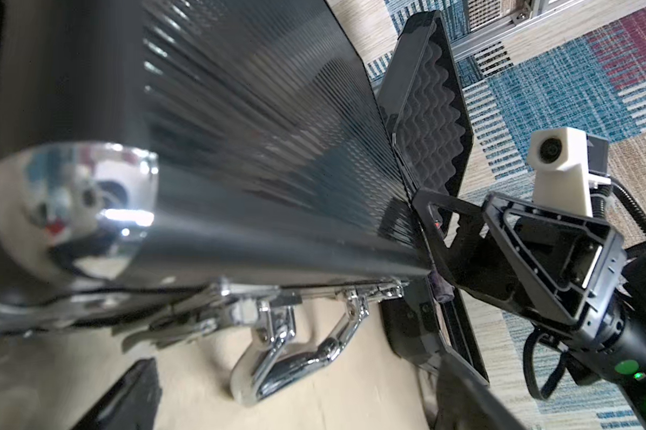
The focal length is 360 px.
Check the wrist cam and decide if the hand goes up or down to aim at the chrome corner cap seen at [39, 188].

up

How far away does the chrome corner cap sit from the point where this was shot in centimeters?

about 5.3 centimeters

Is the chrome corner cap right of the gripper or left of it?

left

